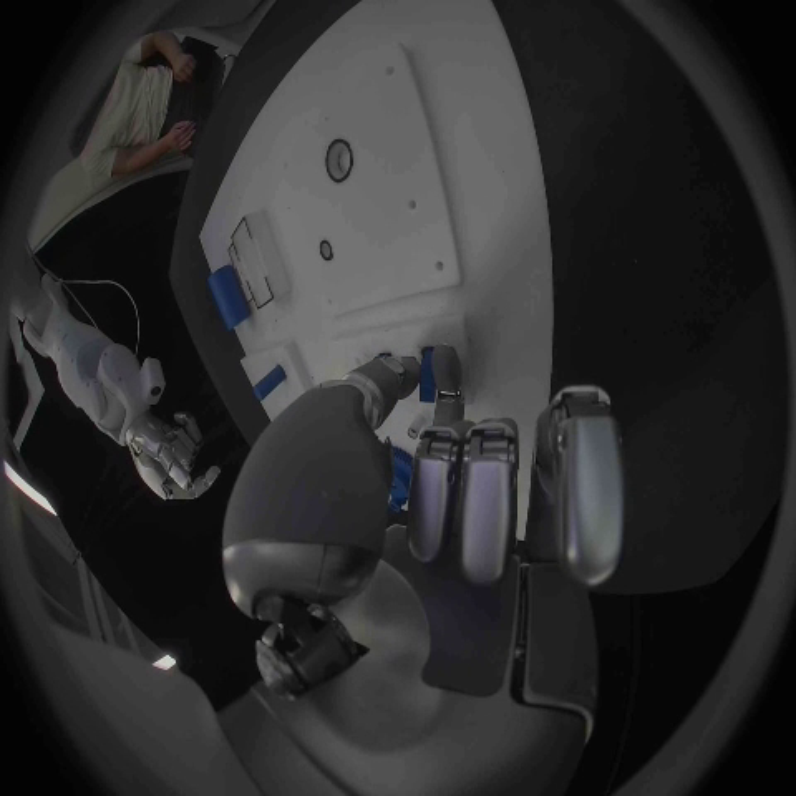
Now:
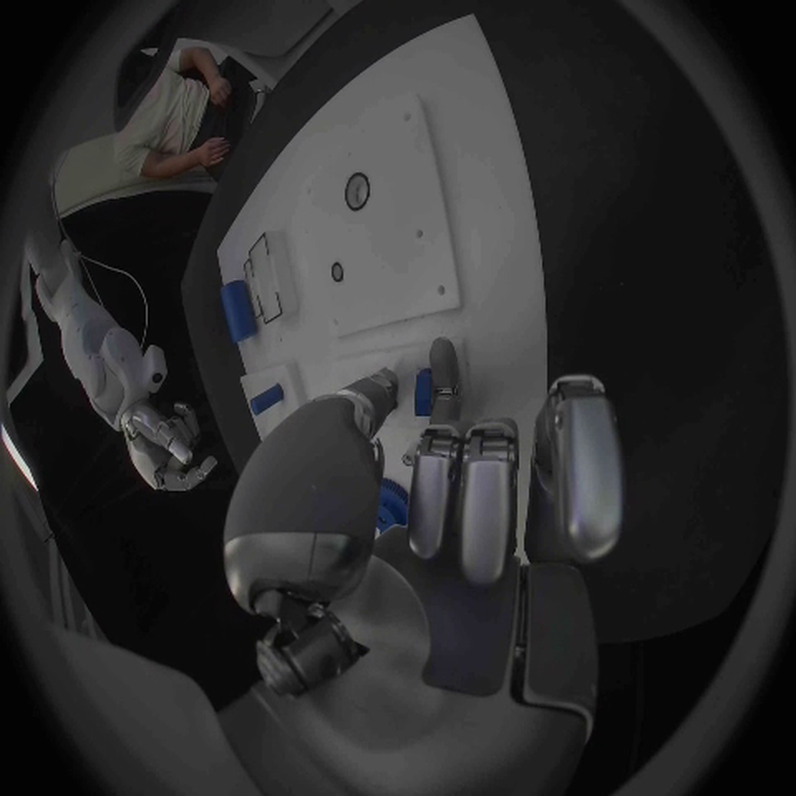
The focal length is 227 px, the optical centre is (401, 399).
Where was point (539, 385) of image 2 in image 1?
[545, 363]
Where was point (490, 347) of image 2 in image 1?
[493, 323]
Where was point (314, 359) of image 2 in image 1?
[311, 338]
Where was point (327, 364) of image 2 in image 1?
[325, 342]
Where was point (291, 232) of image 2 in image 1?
[273, 211]
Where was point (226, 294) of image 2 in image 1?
[214, 283]
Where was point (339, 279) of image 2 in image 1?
[328, 257]
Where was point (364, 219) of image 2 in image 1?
[349, 192]
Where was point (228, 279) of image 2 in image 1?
[214, 266]
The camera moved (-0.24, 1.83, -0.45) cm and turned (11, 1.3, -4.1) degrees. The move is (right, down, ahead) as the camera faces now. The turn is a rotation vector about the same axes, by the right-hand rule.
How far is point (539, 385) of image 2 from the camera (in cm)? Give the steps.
In image 1: (545, 363)
Lens distortion: too large to triangulate
Estimated depth ≈ 12.4 cm
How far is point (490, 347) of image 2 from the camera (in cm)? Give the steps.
In image 1: (493, 323)
Lens distortion: too large to triangulate
Estimated depth ≈ 13.2 cm
